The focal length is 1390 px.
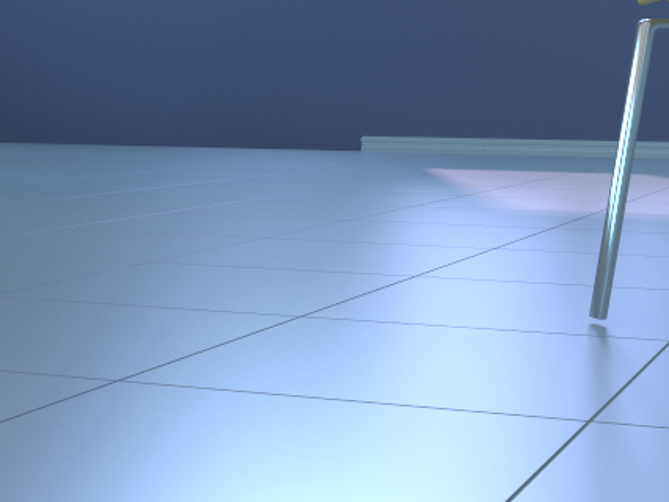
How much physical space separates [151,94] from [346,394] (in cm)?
517

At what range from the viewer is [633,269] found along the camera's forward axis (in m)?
1.87

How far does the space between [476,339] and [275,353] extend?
20 centimetres

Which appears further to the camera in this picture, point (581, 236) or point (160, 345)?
point (581, 236)

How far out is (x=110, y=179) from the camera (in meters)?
3.78

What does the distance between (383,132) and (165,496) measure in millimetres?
4947

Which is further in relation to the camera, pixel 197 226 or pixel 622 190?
pixel 197 226

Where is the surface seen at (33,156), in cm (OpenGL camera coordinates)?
(-109, 35, -515)

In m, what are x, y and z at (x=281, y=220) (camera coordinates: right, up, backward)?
(-0.10, 0.06, -2.59)

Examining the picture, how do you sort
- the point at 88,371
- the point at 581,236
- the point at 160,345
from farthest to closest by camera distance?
the point at 581,236
the point at 160,345
the point at 88,371

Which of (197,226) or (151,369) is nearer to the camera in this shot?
(151,369)

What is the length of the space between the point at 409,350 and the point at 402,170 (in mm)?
3074

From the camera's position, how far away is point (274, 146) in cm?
593

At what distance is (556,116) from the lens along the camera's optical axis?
543 centimetres

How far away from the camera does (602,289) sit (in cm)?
142

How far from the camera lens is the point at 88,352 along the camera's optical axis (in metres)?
1.28

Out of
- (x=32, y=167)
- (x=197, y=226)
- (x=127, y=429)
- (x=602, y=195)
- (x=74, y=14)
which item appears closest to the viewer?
(x=127, y=429)

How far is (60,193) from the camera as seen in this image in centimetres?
325

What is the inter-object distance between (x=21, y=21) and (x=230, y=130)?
1160 millimetres

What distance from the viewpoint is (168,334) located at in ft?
4.49

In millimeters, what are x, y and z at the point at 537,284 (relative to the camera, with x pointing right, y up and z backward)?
(251, -42, -1718)

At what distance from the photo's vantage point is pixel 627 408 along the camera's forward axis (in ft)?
3.41

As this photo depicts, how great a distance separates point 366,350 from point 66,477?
1.49ft
